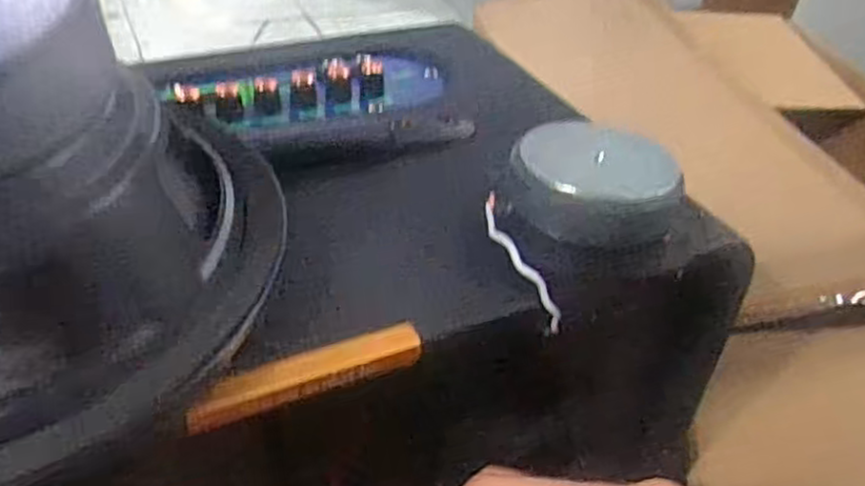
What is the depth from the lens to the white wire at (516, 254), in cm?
27.6
